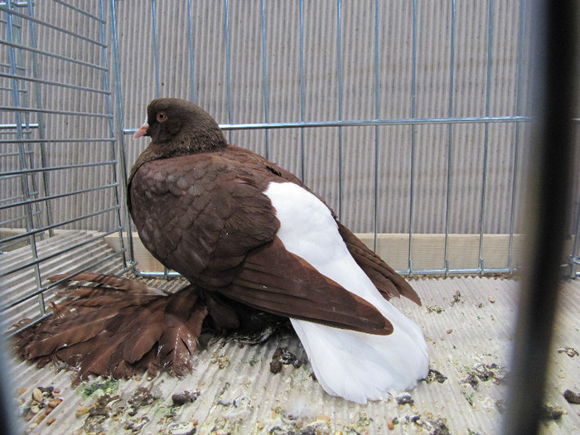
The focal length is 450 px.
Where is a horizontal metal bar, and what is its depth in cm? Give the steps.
Position in the image: (364, 123)
Edges: (126, 129), (530, 119)
Size in the image = √((530 - 126)² + (129 - 119)²) = 404 px
Actual size ≈ 36.0 cm
Distance from the camera = focal length × actual size / size in the image = 450 × 36.0 / 404 = 40.1 cm
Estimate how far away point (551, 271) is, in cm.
11.8
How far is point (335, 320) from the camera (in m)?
0.245
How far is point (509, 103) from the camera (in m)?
0.431
